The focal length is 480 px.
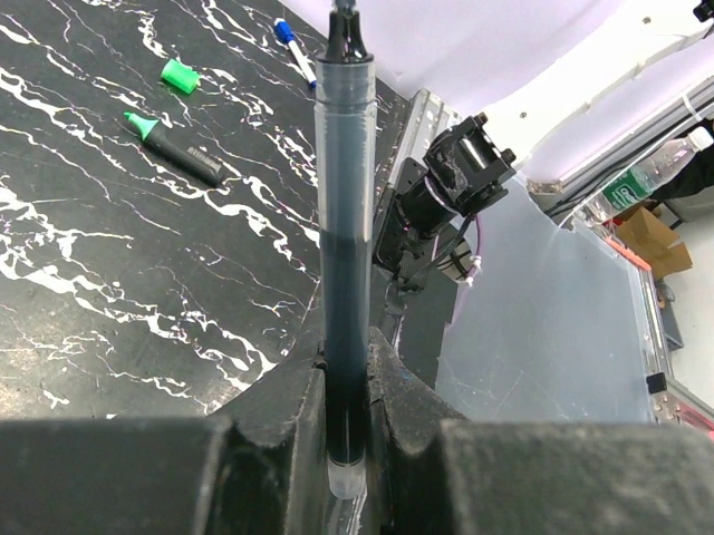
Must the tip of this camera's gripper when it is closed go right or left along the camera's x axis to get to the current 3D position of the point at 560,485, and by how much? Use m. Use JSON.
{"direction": "right", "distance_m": 0.017}

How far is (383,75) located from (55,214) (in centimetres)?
55.9

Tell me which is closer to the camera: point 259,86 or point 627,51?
point 627,51

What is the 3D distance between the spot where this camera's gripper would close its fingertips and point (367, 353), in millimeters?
44

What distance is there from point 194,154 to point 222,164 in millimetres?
28

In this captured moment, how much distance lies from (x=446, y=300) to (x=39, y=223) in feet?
1.319

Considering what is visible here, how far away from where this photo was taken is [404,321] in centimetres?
50.4

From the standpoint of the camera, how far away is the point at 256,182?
1.590ft

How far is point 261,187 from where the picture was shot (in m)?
0.485

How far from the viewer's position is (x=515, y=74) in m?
0.737

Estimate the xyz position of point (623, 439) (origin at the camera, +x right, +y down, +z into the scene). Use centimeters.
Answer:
(1.8, 1.2, 3.3)

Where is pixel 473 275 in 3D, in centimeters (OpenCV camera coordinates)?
(14.8, 1.1, 61.4)

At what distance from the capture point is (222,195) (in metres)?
0.453

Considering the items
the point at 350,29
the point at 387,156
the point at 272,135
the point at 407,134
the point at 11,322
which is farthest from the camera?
the point at 407,134

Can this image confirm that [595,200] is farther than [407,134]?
Yes

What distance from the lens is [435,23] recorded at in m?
0.698

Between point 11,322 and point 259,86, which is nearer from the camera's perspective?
point 11,322

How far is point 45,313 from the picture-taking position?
31.9 centimetres

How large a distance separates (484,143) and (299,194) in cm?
19.6

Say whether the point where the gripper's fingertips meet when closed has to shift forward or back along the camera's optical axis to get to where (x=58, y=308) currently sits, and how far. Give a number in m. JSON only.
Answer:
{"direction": "forward", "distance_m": 0.176}

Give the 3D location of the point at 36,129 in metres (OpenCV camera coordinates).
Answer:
(-0.256, -0.110, 0.380)

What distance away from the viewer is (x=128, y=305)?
35.3cm

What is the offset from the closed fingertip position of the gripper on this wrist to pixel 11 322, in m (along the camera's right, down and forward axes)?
(-0.219, 0.016, 0.156)

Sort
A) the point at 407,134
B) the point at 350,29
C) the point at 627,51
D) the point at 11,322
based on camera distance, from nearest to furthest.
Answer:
the point at 350,29, the point at 11,322, the point at 627,51, the point at 407,134

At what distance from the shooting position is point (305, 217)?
1.638 ft

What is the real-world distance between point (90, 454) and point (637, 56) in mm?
511

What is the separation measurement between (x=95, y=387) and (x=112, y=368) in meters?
0.016
